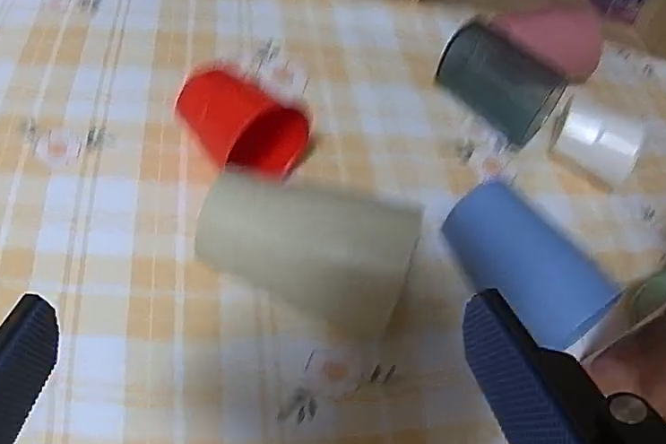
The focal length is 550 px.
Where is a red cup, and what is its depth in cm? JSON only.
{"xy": [238, 124], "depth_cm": 30.3}
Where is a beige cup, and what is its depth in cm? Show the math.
Location: (328, 249)
Opposite edges: (199, 215), (405, 278)
Size in pixels = √((405 − 199)² + (278 − 215)²) = 215 px
True size ≈ 10.5 cm
Distance from the camera = focal length × true size ÷ size in pixels = 550 × 10.5 ÷ 215 = 26.9 cm
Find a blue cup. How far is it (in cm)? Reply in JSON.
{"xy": [502, 241], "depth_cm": 28.0}
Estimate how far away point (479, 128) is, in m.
0.417
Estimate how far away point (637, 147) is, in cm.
35.0
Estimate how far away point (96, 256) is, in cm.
29.7
